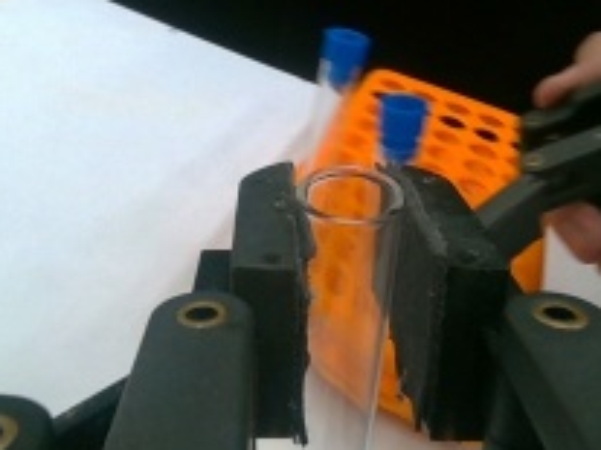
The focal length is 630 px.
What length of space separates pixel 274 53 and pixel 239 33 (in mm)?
84

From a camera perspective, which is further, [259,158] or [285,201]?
[259,158]

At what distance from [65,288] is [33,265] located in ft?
0.068

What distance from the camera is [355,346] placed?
9.7 centimetres

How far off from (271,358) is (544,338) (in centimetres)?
3.3

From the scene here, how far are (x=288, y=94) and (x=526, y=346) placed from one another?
425mm

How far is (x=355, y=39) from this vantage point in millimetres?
250

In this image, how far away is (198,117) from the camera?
0.421 metres

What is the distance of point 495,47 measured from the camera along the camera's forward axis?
40.27 inches

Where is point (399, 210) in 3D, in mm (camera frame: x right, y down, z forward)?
(15, -2, 95)

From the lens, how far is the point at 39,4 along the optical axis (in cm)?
50.0

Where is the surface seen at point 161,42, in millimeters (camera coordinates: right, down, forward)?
(-112, -147, 497)

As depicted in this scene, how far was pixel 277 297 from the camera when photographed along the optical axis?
7.9 centimetres

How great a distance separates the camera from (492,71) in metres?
1.041

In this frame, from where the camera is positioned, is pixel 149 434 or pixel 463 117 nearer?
pixel 149 434

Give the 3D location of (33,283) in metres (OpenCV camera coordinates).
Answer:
(-0.119, 0.026, 0.276)

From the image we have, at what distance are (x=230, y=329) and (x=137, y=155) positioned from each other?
31.9 cm

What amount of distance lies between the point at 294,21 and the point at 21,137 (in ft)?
2.868

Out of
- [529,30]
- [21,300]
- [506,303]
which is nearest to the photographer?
[506,303]

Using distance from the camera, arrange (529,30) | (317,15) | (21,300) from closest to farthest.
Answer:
1. (21,300)
2. (529,30)
3. (317,15)

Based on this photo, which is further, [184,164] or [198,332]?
[184,164]

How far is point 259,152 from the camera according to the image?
40.4 centimetres

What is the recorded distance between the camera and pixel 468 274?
7.9cm
